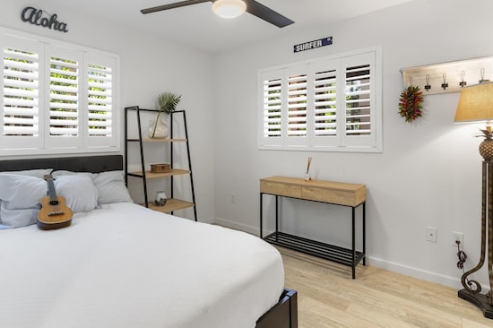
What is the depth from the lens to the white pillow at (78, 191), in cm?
228.3
